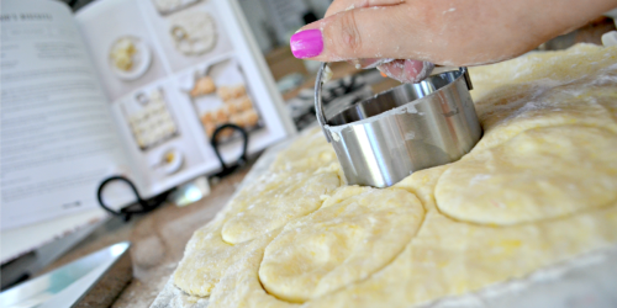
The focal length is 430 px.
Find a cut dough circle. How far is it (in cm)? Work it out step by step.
Location: (339, 242)
Opposite edges: (263, 283), (418, 201)
Size in pixels = √((418 - 263)² + (283 - 201)²) = 175 px
Actual size ≈ 7.1 cm
Depth = focal length × actual size / size in pixels = 430 × 7.1 / 175 = 17.4 cm
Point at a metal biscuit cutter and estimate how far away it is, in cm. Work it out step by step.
Location: (402, 128)
Opposite edges: (333, 145), (474, 110)
Size in pixels = √((474 - 333)² + (145 - 110)²) = 145 px
Actual size ≈ 6.7 cm
Depth = focal length × actual size / size in pixels = 430 × 6.7 / 145 = 19.9 cm
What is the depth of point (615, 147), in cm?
15.9
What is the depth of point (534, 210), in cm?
14.6
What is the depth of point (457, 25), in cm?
17.2
